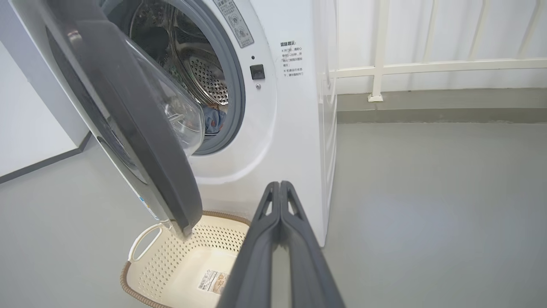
What is the depth value of the white railing located at [427, 68]? -> 901 millimetres
Is the point at [169, 271] nearer to the camera than the point at [474, 166], or the other way round? -> The point at [169, 271]
Let me know the depth of the point at [304, 97]. -> 305 millimetres
Out of the point at [274, 143] and the point at [492, 216], which is closer in? -> The point at [274, 143]
In this photo, does the point at [472, 47] lie less than 400 millimetres from the point the shot was taken from? (Y/N) -> N
Could you work out the distance between the white railing located at [427, 68] and the point at [472, 47]? -> 192 millimetres
What's the camera's distance to the point at [354, 138]? -> 941 millimetres
Estimate the real-world distance between the point at [474, 166] and the point at [274, 143]. -> 752 millimetres
